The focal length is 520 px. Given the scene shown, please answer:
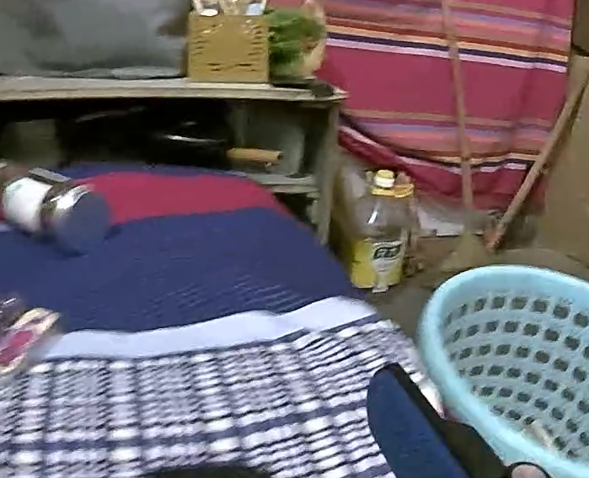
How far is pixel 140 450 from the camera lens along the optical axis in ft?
0.785

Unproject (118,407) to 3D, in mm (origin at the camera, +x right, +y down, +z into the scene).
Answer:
(-92, 94, 263)

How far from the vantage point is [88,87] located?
829 millimetres

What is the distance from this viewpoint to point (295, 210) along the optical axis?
1.117 metres

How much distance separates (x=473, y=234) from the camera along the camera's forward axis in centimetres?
155.9

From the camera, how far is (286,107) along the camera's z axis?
1.026 m

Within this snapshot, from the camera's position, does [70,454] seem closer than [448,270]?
Yes

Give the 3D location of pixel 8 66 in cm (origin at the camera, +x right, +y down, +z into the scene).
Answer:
(-60.9, -38.4, 96.2)

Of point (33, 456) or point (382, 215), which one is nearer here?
point (33, 456)

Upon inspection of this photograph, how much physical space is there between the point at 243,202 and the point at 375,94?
1013mm

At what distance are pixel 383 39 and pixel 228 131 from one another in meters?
0.625

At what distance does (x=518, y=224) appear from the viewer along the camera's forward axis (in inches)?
67.24

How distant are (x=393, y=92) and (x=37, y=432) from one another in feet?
4.540

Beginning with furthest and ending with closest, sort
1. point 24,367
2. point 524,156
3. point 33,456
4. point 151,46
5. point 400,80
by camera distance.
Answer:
point 524,156 > point 400,80 > point 151,46 > point 24,367 > point 33,456

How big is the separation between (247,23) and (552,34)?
1.143 meters

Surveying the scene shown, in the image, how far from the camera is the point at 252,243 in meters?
0.453

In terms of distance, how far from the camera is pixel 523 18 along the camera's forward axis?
4.733 feet

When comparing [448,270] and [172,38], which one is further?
[448,270]

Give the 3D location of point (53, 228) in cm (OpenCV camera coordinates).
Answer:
(-20.0, -0.8, 40.0)

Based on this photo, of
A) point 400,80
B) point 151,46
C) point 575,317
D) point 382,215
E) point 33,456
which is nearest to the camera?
point 33,456

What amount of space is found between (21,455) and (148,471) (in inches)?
2.59

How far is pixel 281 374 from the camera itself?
1.000 ft

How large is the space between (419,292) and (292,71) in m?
0.705
